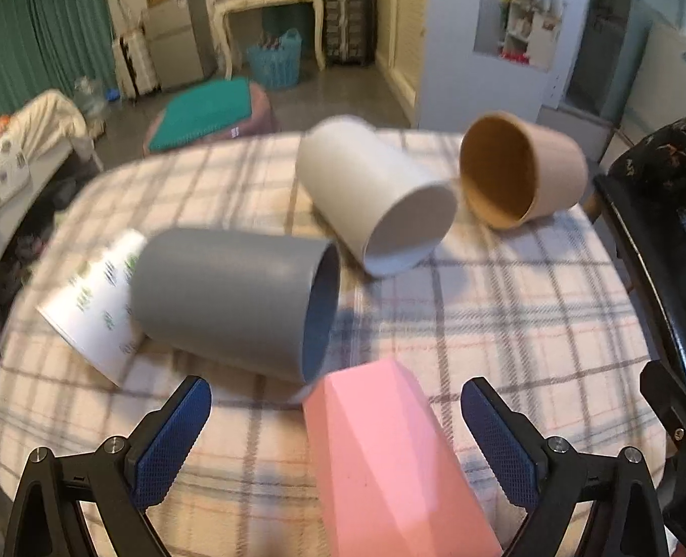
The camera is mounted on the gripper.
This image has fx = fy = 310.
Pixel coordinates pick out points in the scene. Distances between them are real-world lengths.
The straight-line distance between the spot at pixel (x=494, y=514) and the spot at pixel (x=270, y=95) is 199.5cm.
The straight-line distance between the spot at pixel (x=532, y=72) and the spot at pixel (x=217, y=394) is 150.9cm.
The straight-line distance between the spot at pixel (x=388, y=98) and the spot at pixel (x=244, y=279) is 178.5cm.
